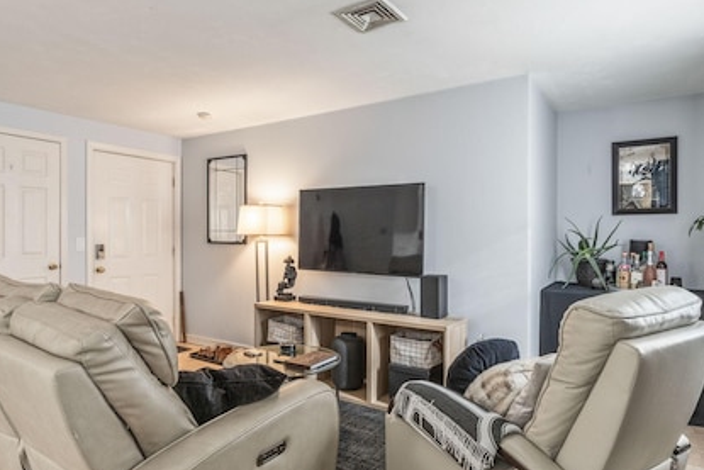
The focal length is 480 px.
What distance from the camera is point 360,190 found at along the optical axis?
393cm

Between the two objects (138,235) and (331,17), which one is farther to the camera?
(138,235)

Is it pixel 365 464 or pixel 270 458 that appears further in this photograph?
pixel 365 464

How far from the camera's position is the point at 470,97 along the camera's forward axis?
3.60m

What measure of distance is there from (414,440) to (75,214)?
149 inches

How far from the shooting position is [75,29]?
95.7 inches

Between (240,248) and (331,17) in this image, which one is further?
(240,248)

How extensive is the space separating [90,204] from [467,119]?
11.1ft

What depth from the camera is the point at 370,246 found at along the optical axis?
3.88 meters

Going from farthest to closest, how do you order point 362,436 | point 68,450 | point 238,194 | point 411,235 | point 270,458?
point 238,194, point 411,235, point 362,436, point 270,458, point 68,450

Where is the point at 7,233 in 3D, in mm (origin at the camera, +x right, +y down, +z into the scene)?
(-2847, -13, 3724)

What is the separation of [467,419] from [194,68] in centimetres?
263

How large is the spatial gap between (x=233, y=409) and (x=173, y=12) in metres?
1.88

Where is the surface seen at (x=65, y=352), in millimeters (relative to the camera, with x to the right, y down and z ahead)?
(-764, 311, 1215)

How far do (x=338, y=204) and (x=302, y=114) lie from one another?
0.92 meters

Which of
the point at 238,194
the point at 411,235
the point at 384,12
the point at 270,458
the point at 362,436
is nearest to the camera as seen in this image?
the point at 270,458

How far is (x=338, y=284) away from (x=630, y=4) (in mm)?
2755

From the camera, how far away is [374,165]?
4004 millimetres

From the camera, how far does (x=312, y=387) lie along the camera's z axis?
5.90ft

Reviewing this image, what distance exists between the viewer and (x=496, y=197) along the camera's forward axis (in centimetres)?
353

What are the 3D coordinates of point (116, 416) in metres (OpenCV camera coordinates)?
(-0.66, 0.51, 1.29)

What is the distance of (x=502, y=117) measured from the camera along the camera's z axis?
3481 millimetres

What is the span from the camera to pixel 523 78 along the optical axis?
3.39 m
